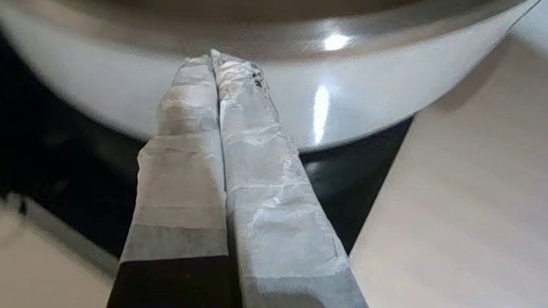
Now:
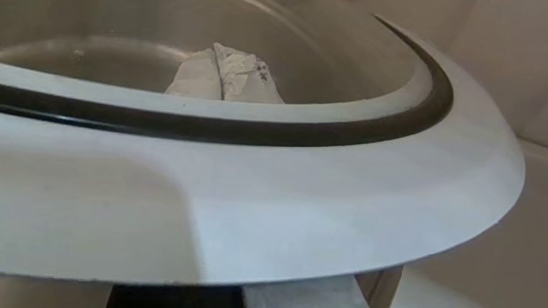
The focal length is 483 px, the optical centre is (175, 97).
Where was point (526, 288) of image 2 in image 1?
out of view
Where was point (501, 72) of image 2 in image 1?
out of view
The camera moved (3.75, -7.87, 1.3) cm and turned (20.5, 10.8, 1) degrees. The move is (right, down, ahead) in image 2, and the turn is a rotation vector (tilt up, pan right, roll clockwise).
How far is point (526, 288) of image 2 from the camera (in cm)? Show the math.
In image 1: out of view, so can't triangulate
Estimated depth ≈ 30.1 cm
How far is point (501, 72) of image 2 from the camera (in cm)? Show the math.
In image 1: out of view, so can't triangulate
Estimated depth ≈ 34.3 cm
